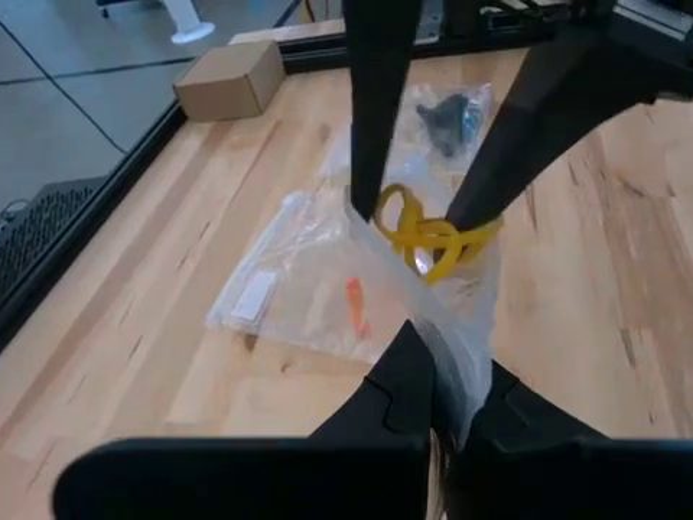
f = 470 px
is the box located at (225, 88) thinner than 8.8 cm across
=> No
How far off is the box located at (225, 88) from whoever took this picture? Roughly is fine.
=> 56 cm
